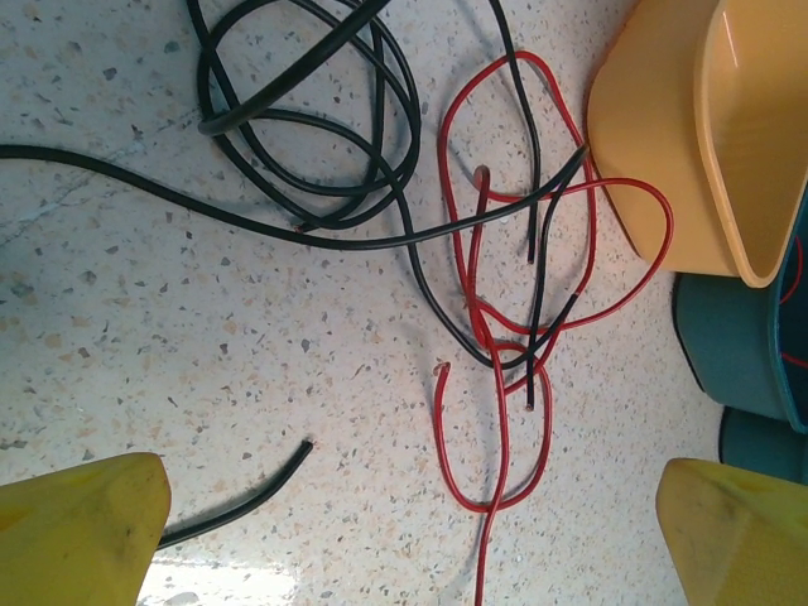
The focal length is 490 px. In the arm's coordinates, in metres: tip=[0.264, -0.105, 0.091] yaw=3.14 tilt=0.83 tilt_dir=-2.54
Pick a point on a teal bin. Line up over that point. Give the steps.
Teal bin: at (736, 331)
Spot straight below the gripper: (240, 403)
Offset right in the picture ≈ 0.309 m
Offset up in the picture ≈ 0.005 m
Picture right, in the arm's axes = (cos(yaw), sin(yaw)) = (cos(3.14), sin(3.14)) = (-1.000, 0.002)
Picture up, in the arm's axes = (-sin(yaw), cos(yaw)) = (-0.002, -1.000)
Move = offset right · picture right + offset up · picture up = 0.309 · (-1.000, 0.002) + 0.005 · (-0.002, -1.000) = (-0.309, -0.004) m
Target = tip + move = (0.264, -0.105) + (-0.309, -0.004) = (-0.045, -0.109) m
Distance to move = √((-0.309)² + (-0.004)²) = 0.309 m
Lined up before moving (within 0.02 m)? 0.309 ≥ 0.02, so no
